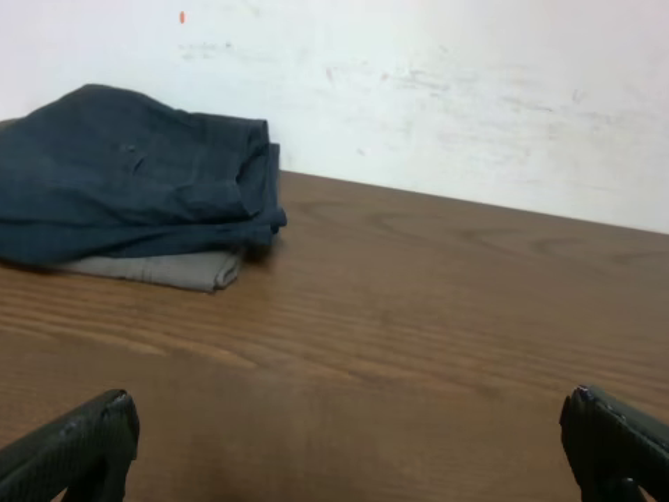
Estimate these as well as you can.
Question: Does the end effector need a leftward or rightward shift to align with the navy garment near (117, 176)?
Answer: I'd say left.

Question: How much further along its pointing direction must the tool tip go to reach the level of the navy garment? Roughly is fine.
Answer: Still 34 centimetres.

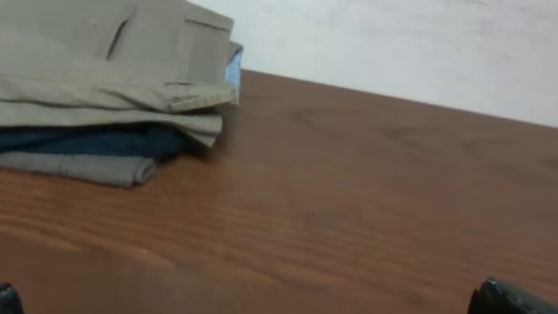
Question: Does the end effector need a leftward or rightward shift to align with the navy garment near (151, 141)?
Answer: I'd say left.

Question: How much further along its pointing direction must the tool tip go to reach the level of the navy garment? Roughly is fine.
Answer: Still 26 centimetres.

